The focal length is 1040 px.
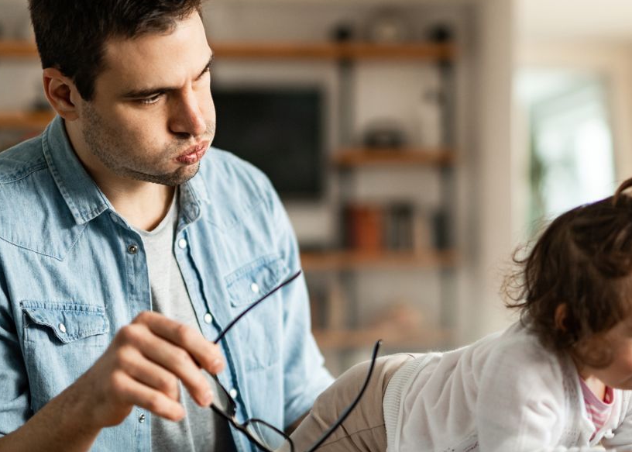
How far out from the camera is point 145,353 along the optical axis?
0.88 metres

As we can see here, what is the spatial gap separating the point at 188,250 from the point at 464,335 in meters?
5.65

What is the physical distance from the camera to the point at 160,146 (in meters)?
1.32

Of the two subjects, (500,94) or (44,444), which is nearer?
(44,444)

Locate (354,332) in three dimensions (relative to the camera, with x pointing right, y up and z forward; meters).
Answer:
(0.25, -0.70, 6.82)

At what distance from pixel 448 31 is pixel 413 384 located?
235 inches

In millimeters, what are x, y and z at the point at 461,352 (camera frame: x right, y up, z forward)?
(151, -130, 1064)

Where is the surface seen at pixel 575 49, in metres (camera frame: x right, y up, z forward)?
(1.76, 1.20, 7.00)

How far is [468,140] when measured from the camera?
708 cm

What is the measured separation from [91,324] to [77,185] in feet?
0.60

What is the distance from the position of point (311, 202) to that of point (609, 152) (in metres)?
2.00

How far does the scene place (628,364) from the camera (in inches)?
37.5

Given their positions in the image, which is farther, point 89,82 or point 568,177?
point 568,177

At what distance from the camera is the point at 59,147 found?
1383 mm

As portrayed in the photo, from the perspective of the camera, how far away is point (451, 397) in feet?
3.35

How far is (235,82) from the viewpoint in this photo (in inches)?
275

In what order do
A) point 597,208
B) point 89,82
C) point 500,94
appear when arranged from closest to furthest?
point 597,208
point 89,82
point 500,94

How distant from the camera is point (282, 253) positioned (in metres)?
1.60

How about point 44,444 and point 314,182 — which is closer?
point 44,444

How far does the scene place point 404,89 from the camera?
22.9ft

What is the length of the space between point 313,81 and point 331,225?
3.20 ft

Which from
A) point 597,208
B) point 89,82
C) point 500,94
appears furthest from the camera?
point 500,94

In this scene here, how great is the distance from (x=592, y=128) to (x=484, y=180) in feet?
2.99
